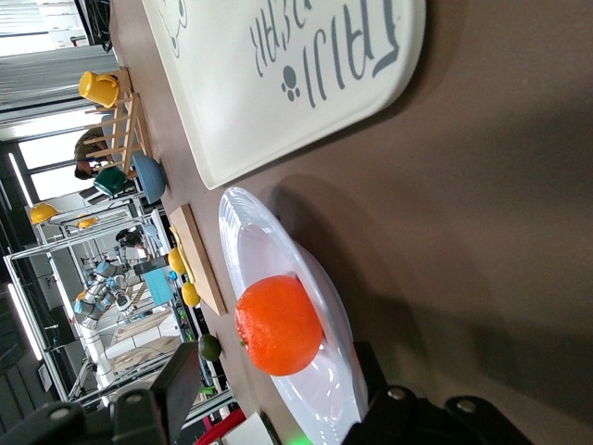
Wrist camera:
The estimated depth of the point at <347, 296> from the camera is 23 centimetres.
Out of the point at <228, 240> and the point at <397, 42>, closest to the camera is the point at <397, 42>.
Checking the point at <182, 215> against the point at <428, 82>, the one with less depth is the point at <428, 82>.
From the lens, the point at <131, 136> is about 97 centimetres away.
